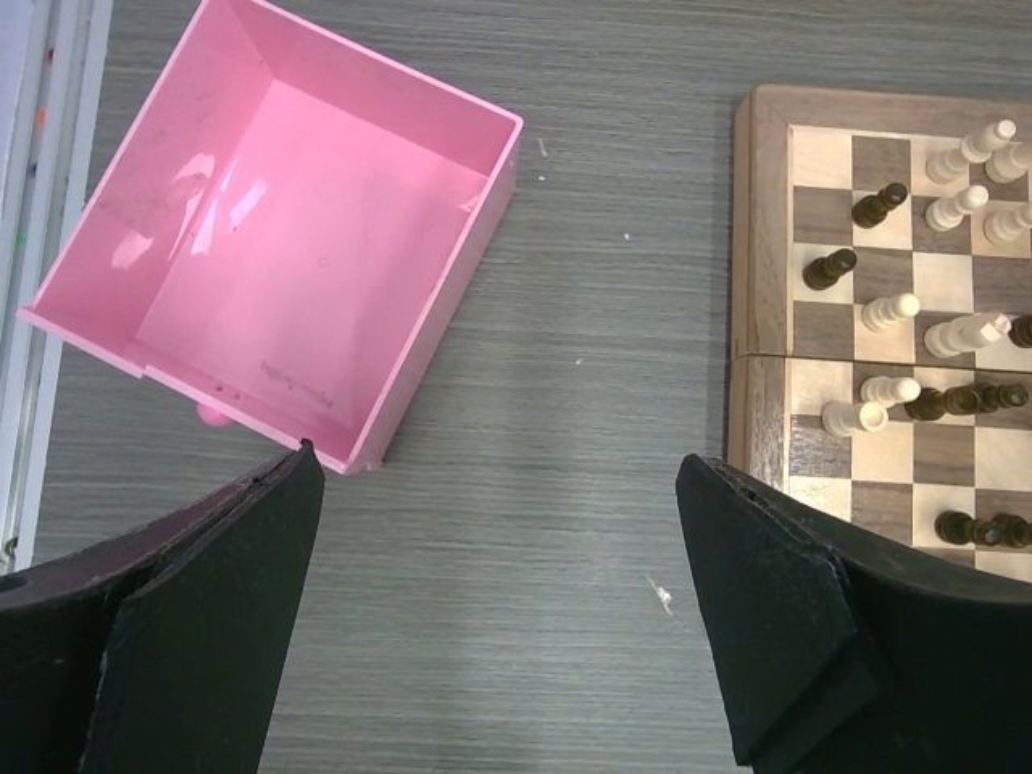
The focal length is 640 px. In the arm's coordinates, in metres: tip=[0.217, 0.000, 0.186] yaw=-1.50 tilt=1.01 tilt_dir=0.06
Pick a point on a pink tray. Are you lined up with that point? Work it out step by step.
Pink tray: pixel (292, 216)
Going straight down, the gripper lands at: (503, 471)
Gap right in the image ≈ -0.110 m
Gap up in the image ≈ 0.132 m
Image right, in the arm's axes = (cos(yaw), sin(yaw)) = (cos(-1.50), sin(-1.50)) = (0.071, -0.997)
Image up, in the arm's axes = (-sin(yaw), cos(yaw)) = (0.997, 0.071)
Move = gap right * image right + gap up * image up = -0.110 * (0.071, -0.997) + 0.132 * (0.997, 0.071) = (0.124, 0.119) m
New position = tip + move = (0.217, 0.000) + (0.124, 0.119) = (0.341, 0.119) m
Distance to move = sqrt(0.124^2 + 0.119^2) = 0.172 m
Lined up (within 0.02 m)? 0.172 >= 0.02, so no
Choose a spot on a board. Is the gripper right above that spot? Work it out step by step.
Board: pixel (815, 149)
Going straight down, the gripper lands at: (503, 471)
Gap right in the image ≈ 0.159 m
Gap up in the image ≈ 0.160 m
Image right, in the arm's axes = (cos(yaw), sin(yaw)) = (cos(-1.50), sin(-1.50)) = (0.071, -0.997)
Image up, in the arm's axes = (-sin(yaw), cos(yaw)) = (0.997, 0.071)
Move = gap right * image right + gap up * image up = 0.159 * (0.071, -0.997) + 0.160 * (0.997, 0.071) = (0.171, -0.147) m
New position = tip + move = (0.217, 0.000) + (0.171, -0.147) = (0.388, -0.147) m
Distance to move = sqrt(0.171^2 + (-0.147)^2) = 0.225 m
Lined up (within 0.02 m)? 0.225 >= 0.02, so no
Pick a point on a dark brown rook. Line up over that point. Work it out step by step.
Dark brown rook: pixel (873, 208)
Going straight down, the gripper lands at: (503, 471)
Gap right in the image ≈ 0.179 m
Gap up in the image ≈ 0.124 m
Image right, in the arm's axes = (cos(yaw), sin(yaw)) = (cos(-1.50), sin(-1.50)) = (0.071, -0.997)
Image up, in the arm's axes = (-sin(yaw), cos(yaw)) = (0.997, 0.071)
Move = gap right * image right + gap up * image up = 0.179 * (0.071, -0.997) + 0.124 * (0.997, 0.071) = (0.136, -0.170) m
New position = tip + move = (0.217, 0.000) + (0.136, -0.170) = (0.353, -0.170) m
Distance to move = sqrt(0.136^2 + (-0.170)^2) = 0.218 m
Lined up before the move (within 0.02 m)? 0.218 >= 0.02, so no
